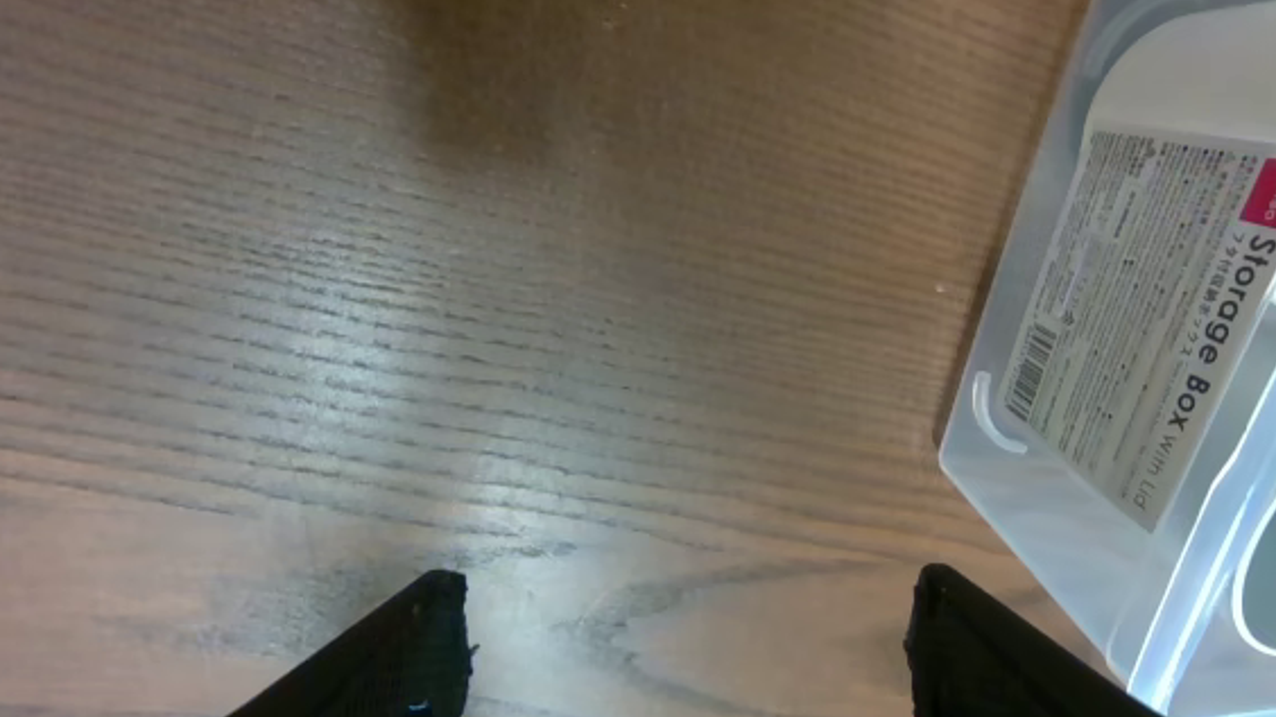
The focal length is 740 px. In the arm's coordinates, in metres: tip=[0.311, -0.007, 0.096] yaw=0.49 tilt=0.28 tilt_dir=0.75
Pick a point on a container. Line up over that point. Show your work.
Container: at (1222, 105)
Spot straight below the gripper: (568, 325)
Offset right in the picture ≈ 0.125 m
Offset up in the picture ≈ 0.059 m
Picture right, in the arm's axes = (cos(yaw), sin(yaw)) = (cos(0.49), sin(0.49)) = (0.882, 0.471)
Picture up, in the arm's axes = (-sin(yaw), cos(yaw)) = (-0.471, 0.882)
Move = offset right × picture right + offset up × picture up = 0.125 × (0.882, 0.471) + 0.059 × (-0.471, 0.882) = (0.082, 0.111) m
Target = tip + move = (0.311, -0.007) + (0.082, 0.111) = (0.393, 0.104) m
Length of the move = √(0.082² + 0.111²) = 0.138 m
Lined up to begin with (within 0.02 m)? 0.138 ≥ 0.02, so no
